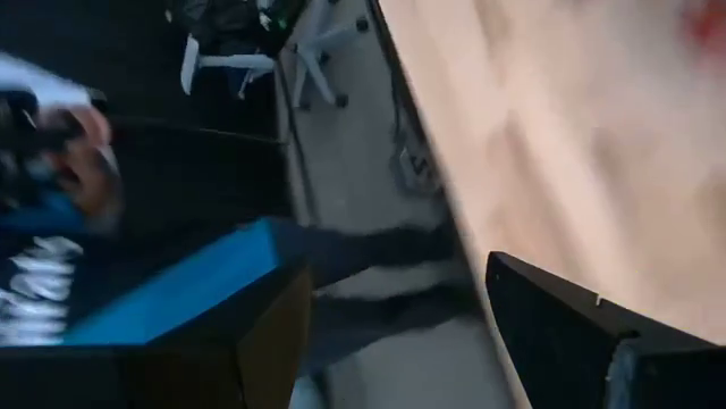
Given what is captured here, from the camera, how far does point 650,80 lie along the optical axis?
266mm

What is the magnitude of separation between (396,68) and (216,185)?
6.184ft

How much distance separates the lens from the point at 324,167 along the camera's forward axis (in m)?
2.10

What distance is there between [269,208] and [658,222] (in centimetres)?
220.1

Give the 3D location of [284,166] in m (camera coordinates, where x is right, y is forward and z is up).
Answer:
(-0.574, 2.458, 0.258)

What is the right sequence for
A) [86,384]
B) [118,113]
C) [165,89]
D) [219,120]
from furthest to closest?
[219,120]
[165,89]
[118,113]
[86,384]

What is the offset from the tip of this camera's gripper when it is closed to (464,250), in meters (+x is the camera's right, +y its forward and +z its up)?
(0.088, 0.274, -0.029)

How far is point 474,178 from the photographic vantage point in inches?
14.88

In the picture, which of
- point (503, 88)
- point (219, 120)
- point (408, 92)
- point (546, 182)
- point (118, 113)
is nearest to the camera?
point (546, 182)

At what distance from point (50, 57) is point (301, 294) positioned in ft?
7.70

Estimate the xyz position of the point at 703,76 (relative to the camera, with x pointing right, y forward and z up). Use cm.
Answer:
(22.3, 24.4, 8.6)

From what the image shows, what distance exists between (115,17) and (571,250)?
2501 millimetres

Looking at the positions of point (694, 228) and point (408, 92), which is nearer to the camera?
point (694, 228)

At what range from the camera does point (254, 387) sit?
65 mm

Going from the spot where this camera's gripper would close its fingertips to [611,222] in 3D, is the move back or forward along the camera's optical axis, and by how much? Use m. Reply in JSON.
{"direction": "forward", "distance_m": 0.172}

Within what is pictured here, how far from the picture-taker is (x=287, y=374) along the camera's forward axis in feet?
0.27

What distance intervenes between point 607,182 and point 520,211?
0.07 m

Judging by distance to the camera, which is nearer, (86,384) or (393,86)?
(86,384)

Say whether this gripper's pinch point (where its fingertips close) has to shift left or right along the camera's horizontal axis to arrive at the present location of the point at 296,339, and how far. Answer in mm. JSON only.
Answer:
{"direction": "left", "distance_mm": 28}

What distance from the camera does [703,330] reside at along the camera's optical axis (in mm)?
238

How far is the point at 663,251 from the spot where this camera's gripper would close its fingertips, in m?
0.24

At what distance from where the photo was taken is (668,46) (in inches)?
10.19

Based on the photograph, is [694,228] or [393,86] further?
[393,86]

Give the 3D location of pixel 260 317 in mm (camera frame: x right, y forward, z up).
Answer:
(-20, 67, -20)

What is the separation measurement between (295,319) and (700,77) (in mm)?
308

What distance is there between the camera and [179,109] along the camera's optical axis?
2.08 metres

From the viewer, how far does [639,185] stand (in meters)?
0.27
